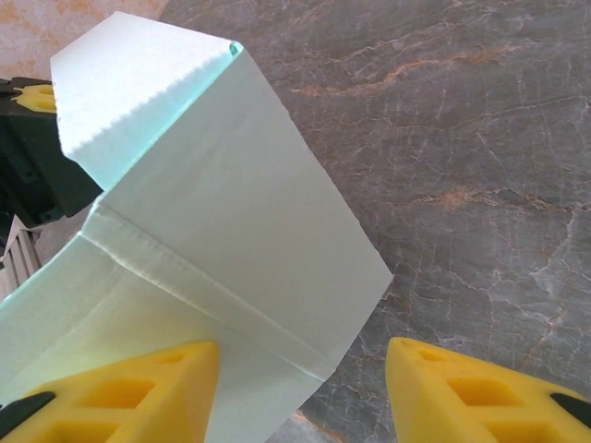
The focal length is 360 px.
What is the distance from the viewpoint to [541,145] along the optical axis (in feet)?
0.673

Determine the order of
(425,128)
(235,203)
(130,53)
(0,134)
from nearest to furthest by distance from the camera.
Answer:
1. (235,203)
2. (130,53)
3. (0,134)
4. (425,128)

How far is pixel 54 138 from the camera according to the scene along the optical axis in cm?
16.7

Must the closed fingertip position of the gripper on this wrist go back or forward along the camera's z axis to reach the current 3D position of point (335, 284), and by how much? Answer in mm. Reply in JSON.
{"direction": "forward", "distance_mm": 22}

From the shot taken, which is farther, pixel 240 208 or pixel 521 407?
pixel 240 208

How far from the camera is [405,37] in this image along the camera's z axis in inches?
11.03

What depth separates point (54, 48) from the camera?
55.9 cm

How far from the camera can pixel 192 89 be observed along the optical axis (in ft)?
0.229

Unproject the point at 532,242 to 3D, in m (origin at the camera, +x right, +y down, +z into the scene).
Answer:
(0.127, 0.013, 0.195)

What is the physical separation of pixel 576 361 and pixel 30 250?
728mm

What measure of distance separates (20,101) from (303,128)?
7.94 inches

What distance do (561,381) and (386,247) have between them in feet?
0.374

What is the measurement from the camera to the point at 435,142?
0.796 ft

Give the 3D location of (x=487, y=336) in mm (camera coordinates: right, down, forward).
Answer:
(102, 64, 195)

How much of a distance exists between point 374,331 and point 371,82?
19.0 centimetres

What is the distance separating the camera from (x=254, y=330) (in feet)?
0.315

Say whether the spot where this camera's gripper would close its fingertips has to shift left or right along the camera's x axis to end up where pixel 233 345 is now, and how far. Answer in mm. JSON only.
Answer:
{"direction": "left", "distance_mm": 18}

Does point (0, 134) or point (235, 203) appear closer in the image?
point (235, 203)

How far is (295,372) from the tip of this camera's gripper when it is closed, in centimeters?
2.9

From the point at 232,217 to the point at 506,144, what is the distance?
7.89 inches

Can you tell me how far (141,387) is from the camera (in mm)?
71

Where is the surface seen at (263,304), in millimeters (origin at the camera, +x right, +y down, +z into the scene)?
(-9, 22, 94)

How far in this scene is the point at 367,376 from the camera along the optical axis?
0.741ft

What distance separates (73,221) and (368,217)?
1.558ft

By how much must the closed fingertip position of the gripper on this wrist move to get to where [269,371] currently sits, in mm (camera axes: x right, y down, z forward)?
(-10, 12, 17)

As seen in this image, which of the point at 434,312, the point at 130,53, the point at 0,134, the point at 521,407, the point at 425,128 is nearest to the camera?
the point at 521,407
